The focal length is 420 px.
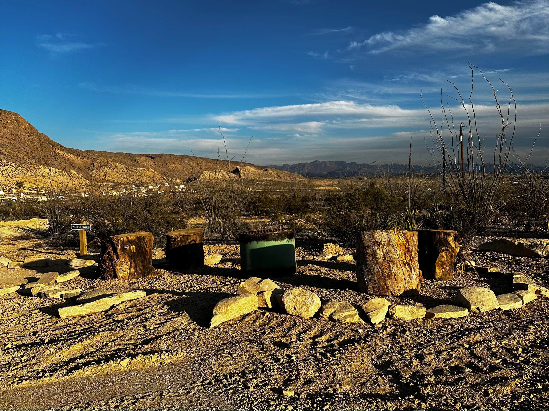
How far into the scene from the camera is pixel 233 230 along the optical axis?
11.1m

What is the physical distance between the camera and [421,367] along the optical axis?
3.31 m

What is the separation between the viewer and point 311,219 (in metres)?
12.0

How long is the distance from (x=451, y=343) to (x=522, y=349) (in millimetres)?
580

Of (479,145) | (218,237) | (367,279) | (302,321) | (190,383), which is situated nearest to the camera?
(190,383)

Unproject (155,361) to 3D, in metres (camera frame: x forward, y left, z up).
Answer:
(3.53, 1.00, -1.31)

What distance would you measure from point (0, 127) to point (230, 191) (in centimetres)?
4916

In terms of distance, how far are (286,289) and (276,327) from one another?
1.31 metres

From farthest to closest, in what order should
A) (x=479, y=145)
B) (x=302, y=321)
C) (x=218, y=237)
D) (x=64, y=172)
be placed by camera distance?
(x=64, y=172) > (x=218, y=237) > (x=479, y=145) > (x=302, y=321)

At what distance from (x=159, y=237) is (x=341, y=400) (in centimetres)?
858

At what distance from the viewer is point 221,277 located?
6.71 m

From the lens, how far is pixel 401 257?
5250 mm

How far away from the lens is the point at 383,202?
37.4ft

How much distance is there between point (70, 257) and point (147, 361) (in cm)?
733

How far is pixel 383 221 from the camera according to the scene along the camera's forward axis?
8.88m

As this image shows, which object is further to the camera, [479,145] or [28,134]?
[28,134]

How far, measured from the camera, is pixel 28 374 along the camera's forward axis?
3.38 metres

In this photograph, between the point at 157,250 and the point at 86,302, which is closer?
the point at 86,302

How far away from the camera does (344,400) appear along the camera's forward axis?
282cm

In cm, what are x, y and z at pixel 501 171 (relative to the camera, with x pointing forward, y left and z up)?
(909, -492, 73)

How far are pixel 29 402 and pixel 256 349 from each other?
5.72 ft

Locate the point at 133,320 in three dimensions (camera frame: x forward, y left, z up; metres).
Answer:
(4.54, 1.53, -1.25)
